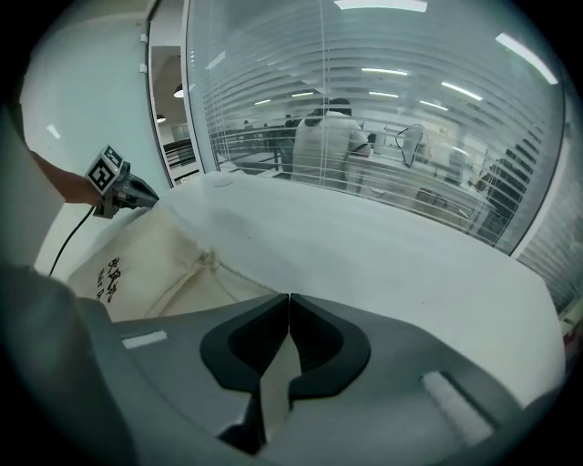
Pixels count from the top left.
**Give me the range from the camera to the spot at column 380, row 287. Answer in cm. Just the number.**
12.8

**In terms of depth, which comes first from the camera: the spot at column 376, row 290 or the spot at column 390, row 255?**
spot at column 376, row 290

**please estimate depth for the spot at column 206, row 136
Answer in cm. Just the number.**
43.9

